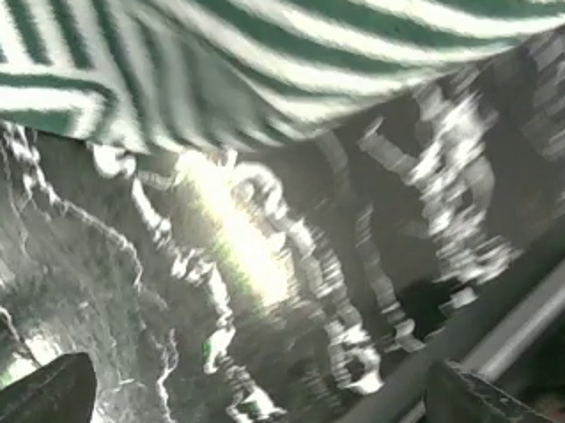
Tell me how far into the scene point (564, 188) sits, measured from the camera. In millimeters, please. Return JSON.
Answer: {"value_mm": 465}
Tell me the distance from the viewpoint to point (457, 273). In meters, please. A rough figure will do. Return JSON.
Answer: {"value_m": 0.41}
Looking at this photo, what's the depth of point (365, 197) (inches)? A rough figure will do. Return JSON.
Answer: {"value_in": 15}
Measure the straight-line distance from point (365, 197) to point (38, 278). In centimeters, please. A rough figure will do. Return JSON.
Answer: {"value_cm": 18}
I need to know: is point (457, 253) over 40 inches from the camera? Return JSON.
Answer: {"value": false}
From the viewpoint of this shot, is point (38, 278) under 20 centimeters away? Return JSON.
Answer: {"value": false}
